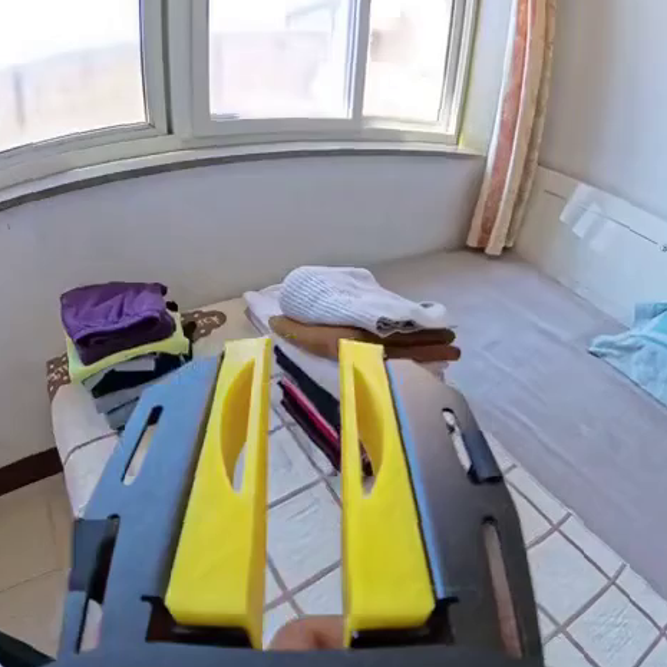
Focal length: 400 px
**Question:** Can you tell how far point x=29, y=405 is from the camera? Tell me briefly.
**Answer:** 1.23 m.

**Question:** Report the point-to-point distance between point x=499, y=344 and point x=306, y=141. Tell me briefly.
**Answer:** Close to 1.16 m.

**Question:** Give the 3D distance separating point x=461, y=158 and the can near x=224, y=432. Answer in a sentence.
**Answer:** I can't tell, because I don't see any can.

**Question:** Point to the checked bed, then give the depth in metres.
**Answer:** x=610, y=614, 0.67 m

